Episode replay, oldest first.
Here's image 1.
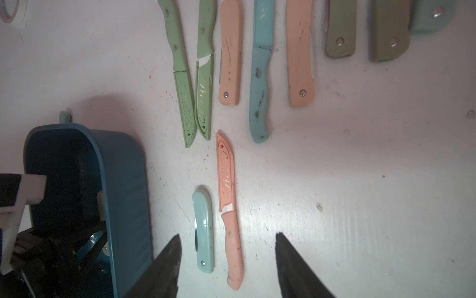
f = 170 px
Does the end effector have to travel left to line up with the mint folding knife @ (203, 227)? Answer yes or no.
Yes
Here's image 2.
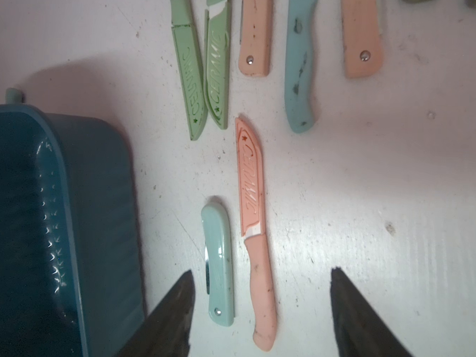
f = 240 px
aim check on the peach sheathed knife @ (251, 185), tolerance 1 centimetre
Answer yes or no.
No
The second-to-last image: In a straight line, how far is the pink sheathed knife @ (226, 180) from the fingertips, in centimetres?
Approximately 10.1 centimetres
